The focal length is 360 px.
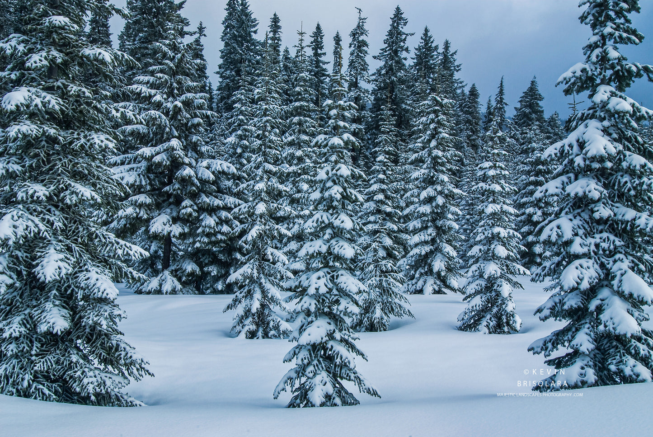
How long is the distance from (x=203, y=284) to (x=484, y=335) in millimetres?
18477

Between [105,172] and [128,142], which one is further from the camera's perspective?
[128,142]

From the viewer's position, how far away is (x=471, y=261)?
17.9 m

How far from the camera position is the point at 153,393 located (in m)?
11.3

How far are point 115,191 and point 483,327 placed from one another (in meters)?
15.3

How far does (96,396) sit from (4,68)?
891cm

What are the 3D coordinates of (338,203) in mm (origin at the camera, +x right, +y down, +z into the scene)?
(335, -409, 9938)

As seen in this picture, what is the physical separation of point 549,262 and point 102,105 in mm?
11916

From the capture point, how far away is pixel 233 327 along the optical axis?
52.9 ft

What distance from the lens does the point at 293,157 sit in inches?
1055

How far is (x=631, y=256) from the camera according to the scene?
8055 mm

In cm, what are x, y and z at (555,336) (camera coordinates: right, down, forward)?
(541, 280, 857)

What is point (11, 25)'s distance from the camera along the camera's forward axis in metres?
20.3

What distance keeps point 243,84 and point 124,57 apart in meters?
16.7

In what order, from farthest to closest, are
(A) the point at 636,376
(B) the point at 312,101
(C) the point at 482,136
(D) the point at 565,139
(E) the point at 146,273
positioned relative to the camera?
1. (C) the point at 482,136
2. (B) the point at 312,101
3. (E) the point at 146,273
4. (D) the point at 565,139
5. (A) the point at 636,376

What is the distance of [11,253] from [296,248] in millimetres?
16838

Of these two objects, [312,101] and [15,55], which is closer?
[15,55]

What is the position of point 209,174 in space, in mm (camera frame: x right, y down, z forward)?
(-7054, -2659, 21750)

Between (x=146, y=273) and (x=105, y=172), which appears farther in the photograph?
(x=146, y=273)

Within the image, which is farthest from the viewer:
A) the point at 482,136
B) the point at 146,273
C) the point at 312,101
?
the point at 482,136

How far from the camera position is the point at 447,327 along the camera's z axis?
1741cm

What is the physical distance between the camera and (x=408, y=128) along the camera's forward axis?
153ft

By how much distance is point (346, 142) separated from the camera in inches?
424
